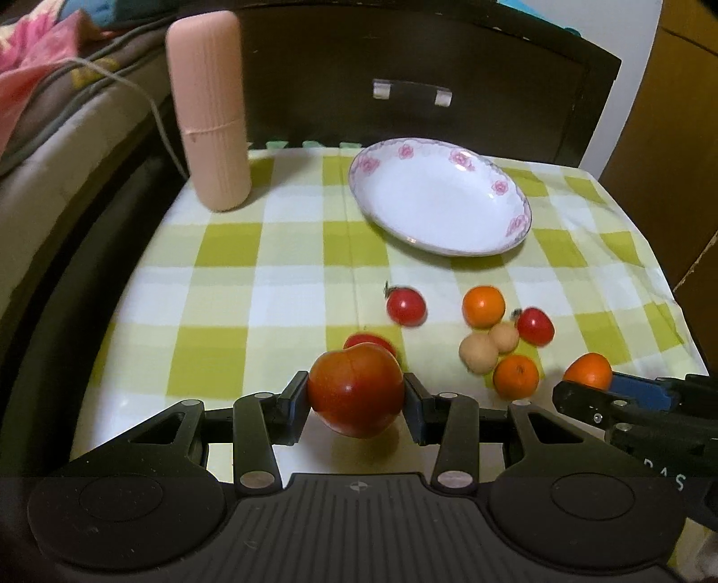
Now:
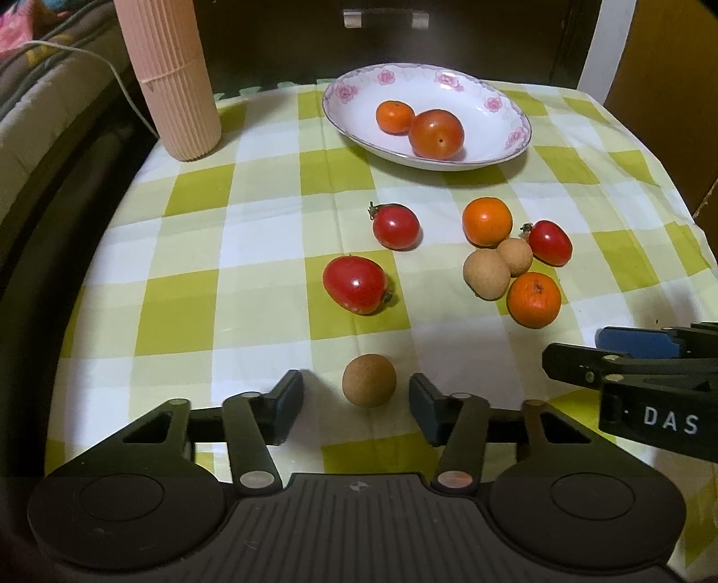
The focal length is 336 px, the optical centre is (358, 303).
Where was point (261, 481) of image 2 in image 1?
on the gripper
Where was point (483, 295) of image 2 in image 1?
[474, 371]
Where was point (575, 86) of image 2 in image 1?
[577, 163]
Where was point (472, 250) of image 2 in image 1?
[469, 332]
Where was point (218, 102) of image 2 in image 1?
[248, 154]
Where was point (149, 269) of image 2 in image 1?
[181, 316]
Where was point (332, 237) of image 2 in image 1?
[350, 310]
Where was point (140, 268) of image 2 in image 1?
[172, 313]
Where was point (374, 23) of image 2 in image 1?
[399, 96]
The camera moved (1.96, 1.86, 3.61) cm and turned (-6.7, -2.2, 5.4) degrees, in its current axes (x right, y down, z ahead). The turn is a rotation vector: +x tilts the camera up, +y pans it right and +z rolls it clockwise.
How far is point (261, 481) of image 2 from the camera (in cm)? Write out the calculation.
In image 1: it moves with the camera, so can't triangulate
Depth by eye ≈ 6.0 cm
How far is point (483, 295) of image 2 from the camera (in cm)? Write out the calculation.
In image 1: (474, 371)
Lens distortion: too large to triangulate
Depth by eye ≈ 18.8 cm
